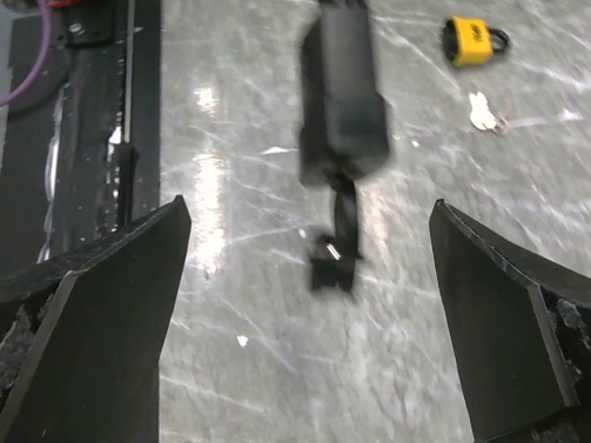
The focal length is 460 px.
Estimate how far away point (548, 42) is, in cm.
49.9
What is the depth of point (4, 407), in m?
0.068
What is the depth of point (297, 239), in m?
0.429
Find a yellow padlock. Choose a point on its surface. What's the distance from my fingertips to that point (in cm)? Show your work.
Where the fingertips would meet: at (307, 215), depth ≈ 14.9 cm
Yellow padlock: at (470, 42), depth ≈ 46.7 cm
Forward = object depth - fingertip depth = 46.7 - 14.9 = 31.8 cm
Right of the fingertips ≈ 15.4 cm
Down from the fingertips ≈ -13.6 cm
Straight-line distance = sqrt(forward^2 + right^2 + down^2) = sqrt(31.8^2 + 15.4^2 + (-13.6)^2) = 37.9 cm
